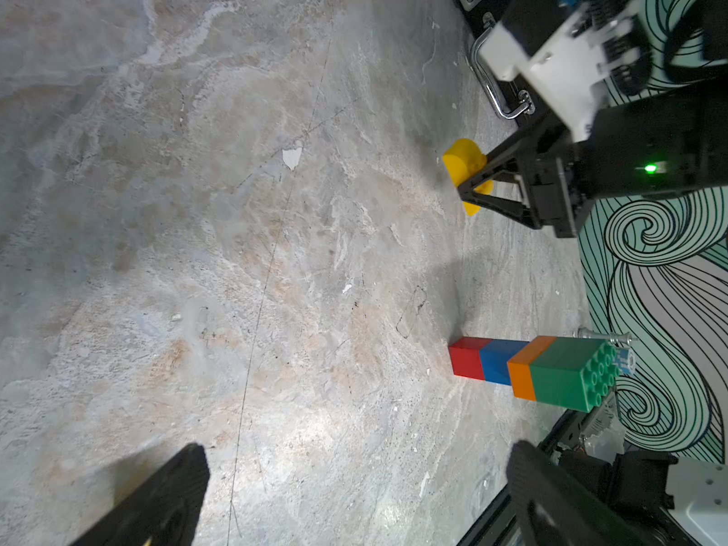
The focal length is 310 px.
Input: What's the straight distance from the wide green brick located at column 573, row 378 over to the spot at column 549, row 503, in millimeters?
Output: ~202 mm.
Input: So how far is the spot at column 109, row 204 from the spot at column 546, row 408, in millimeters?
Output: ~572 mm.
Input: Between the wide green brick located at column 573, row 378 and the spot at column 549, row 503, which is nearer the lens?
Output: The spot at column 549, row 503.
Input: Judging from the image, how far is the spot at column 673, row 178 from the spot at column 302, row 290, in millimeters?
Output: ~249 mm.
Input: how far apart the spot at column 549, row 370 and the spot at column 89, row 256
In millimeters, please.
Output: ~328 mm.
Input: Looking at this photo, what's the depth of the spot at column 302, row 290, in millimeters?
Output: ~249 mm.
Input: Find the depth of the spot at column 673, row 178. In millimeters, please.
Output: ~185 mm.
